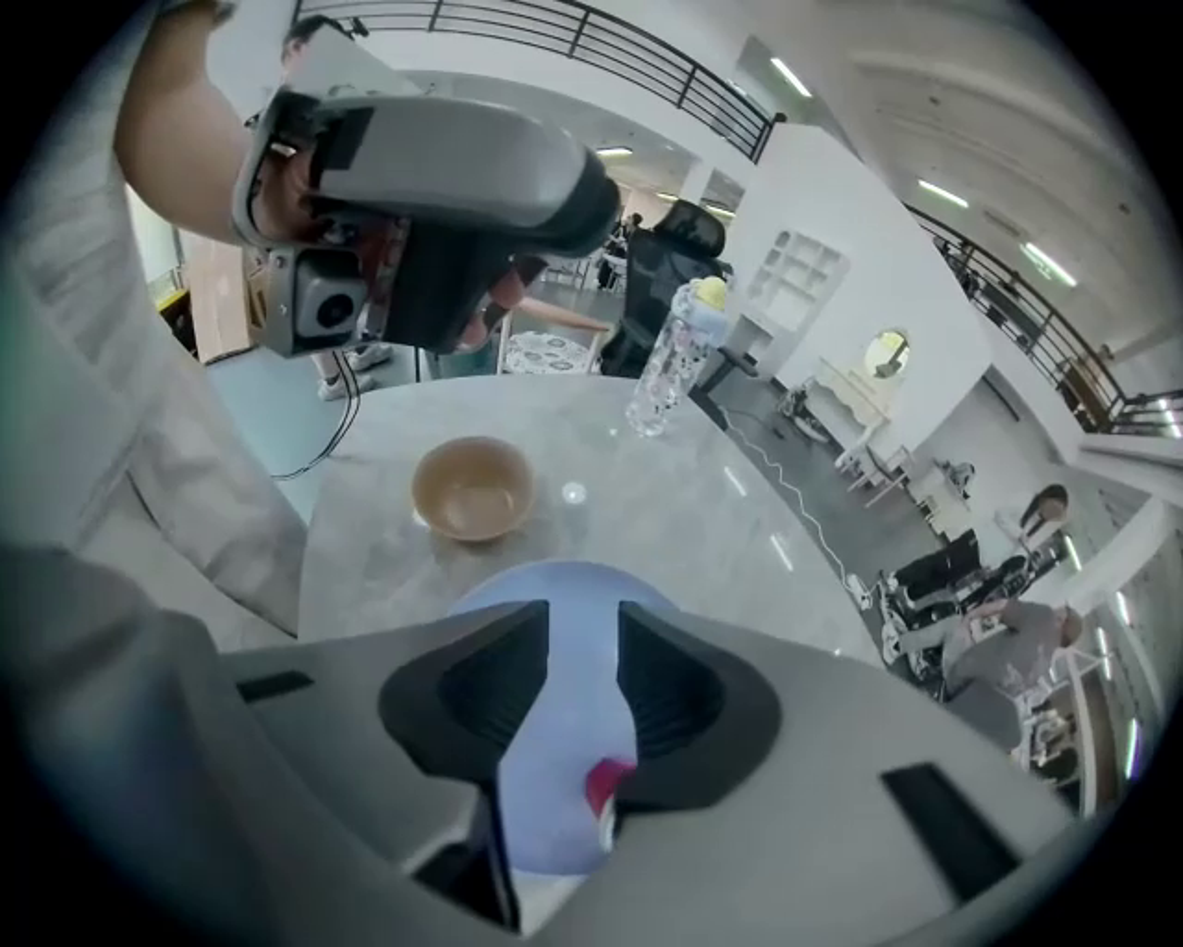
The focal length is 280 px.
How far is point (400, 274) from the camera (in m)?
0.099
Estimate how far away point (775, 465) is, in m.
2.005
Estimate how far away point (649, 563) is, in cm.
29.7
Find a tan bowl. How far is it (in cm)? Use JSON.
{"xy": [475, 487], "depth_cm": 28.6}
